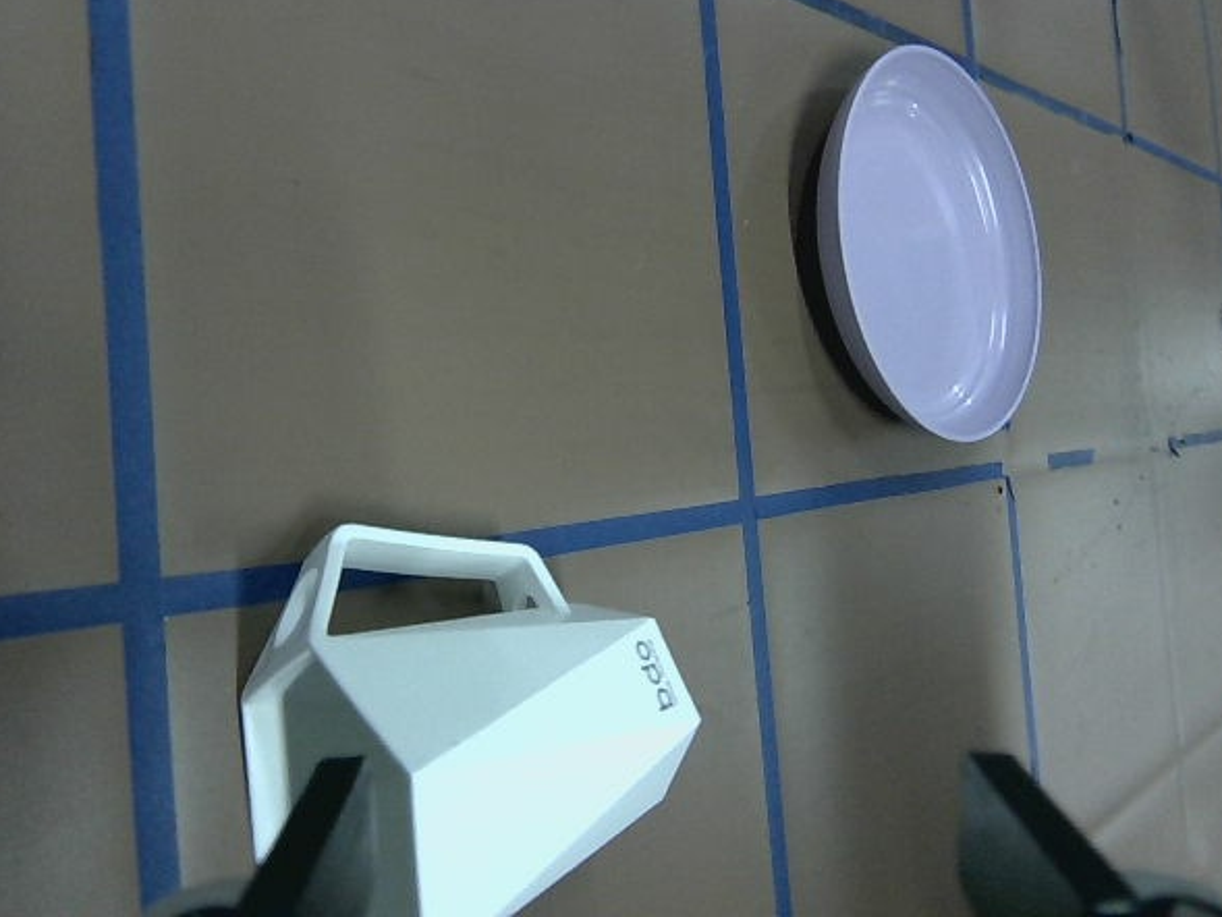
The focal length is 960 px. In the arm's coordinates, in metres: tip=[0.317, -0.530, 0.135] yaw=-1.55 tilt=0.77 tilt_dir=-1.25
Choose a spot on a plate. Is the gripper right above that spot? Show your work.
Plate: pixel (928, 231)
Going straight down, the gripper lands at: (424, 707)
Gap right in the picture ≈ 0.345 m
Gap up in the picture ≈ 0.193 m
Picture right, in the arm's axes = (cos(yaw), sin(yaw)) = (cos(-1.55), sin(-1.55)) = (0.021, -1.000)
Picture up, in the arm's axes = (-sin(yaw), cos(yaw)) = (1.000, 0.021)
Move = gap right × picture right + gap up × picture up = 0.345 × (0.021, -1.000) + 0.193 × (1.000, 0.021) = (0.200, -0.341) m
Target = tip + move = (0.317, -0.530) + (0.200, -0.341) = (0.517, -0.871) m
Length of the move = √(0.200² + (-0.341)²) = 0.395 m
Lined up (within 0.02 m)? 0.395 ≥ 0.02, so no
